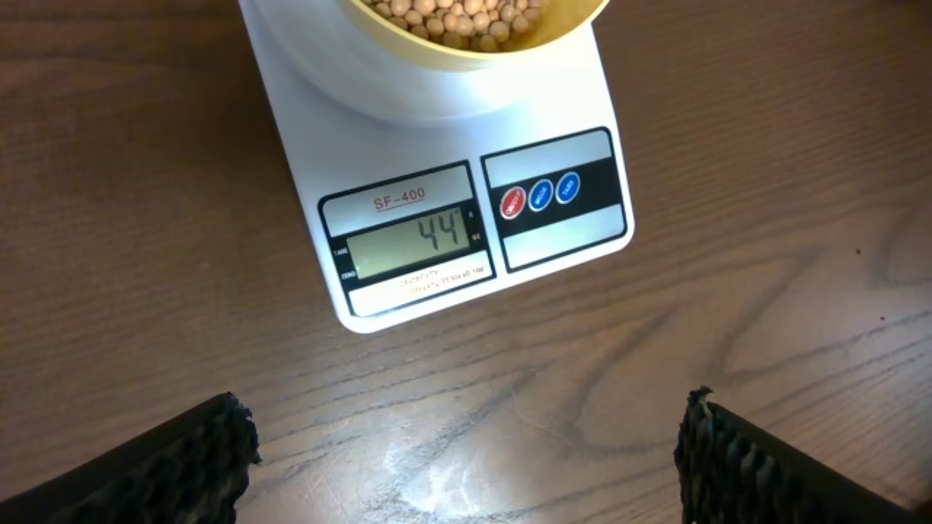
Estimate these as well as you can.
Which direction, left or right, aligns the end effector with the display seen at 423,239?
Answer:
left
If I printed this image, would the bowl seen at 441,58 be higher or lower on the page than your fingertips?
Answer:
Higher.
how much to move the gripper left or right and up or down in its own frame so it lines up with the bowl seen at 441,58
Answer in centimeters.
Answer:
left 0.8, then up 6.4
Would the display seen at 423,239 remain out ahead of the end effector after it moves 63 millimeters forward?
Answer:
Yes.
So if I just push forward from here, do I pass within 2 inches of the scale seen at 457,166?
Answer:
Yes.
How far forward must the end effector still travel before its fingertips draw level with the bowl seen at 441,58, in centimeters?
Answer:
9.2
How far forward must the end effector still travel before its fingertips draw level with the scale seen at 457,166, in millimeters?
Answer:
136
